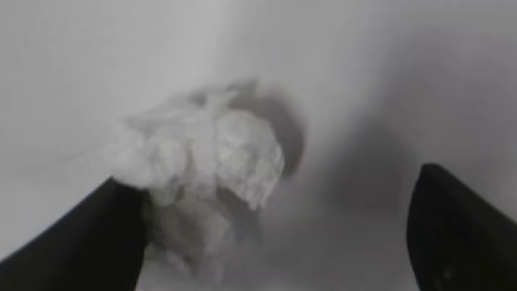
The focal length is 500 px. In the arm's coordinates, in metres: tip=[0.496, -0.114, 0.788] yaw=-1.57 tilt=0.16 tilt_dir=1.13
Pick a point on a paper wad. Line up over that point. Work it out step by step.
Paper wad: at (200, 166)
Going straight down, the gripper lands at: (286, 178)
Error right in the image ≈ -0.018 m
Error up in the image ≈ 0.012 m
Image right, in the arm's axes = (cos(yaw), sin(yaw)) = (cos(-1.57), sin(-1.57)) = (0.001, -1.000)
Image up, in the arm's axes = (-sin(yaw), cos(yaw)) = (1.000, 0.001)
Move = error right × image right + error up × image up = -0.018 × (0.001, -1.000) + 0.012 × (1.000, 0.001) = (0.012, 0.018) m
New position = tip + move = (0.496, -0.114) + (0.012, 0.018) = (0.508, -0.096) m
Distance to move = √(0.012² + 0.018²) = 0.022 m
Lined up before the move (within 0.02 m)? 0.022 ≥ 0.02, so no
